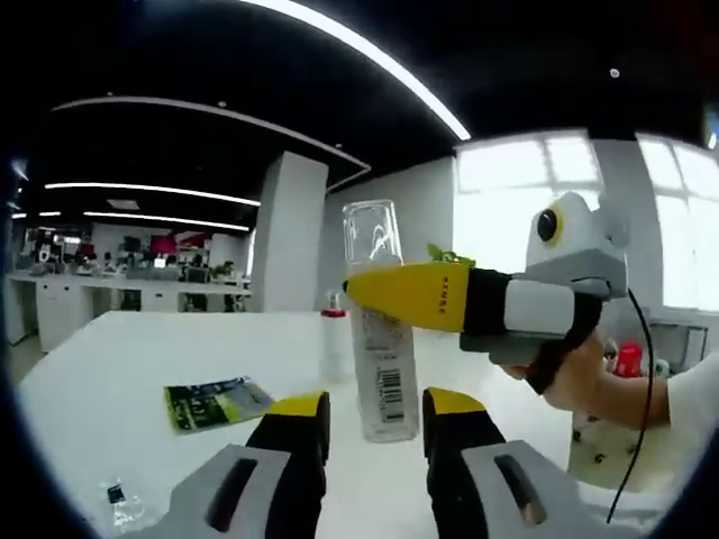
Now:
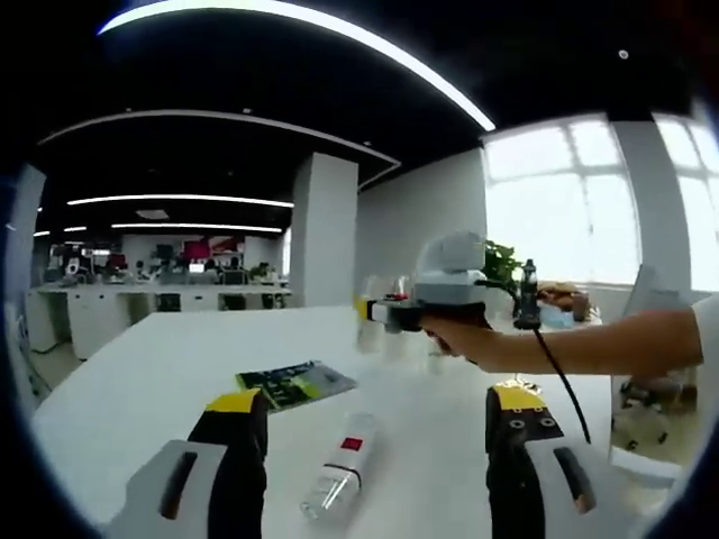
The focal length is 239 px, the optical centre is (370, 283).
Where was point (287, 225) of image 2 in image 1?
[253, 224]
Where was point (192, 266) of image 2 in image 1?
[158, 261]
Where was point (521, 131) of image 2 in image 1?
[497, 143]
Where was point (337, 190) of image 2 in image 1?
[305, 191]
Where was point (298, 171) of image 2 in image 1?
[268, 169]
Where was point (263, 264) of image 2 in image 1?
[228, 263]
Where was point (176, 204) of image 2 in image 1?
[148, 196]
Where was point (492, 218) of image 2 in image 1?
[459, 229]
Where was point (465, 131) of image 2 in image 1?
[439, 140]
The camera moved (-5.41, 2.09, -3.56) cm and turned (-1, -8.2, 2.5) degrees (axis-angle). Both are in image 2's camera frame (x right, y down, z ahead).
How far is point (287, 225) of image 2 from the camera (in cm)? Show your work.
Match in image 1: (253, 224)
Lens distortion: too large to triangulate
Estimated depth ≈ 485.7 cm
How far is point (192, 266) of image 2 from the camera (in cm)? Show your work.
Match in image 1: (158, 261)
Lens distortion: too large to triangulate
Estimated depth ≈ 365.9 cm
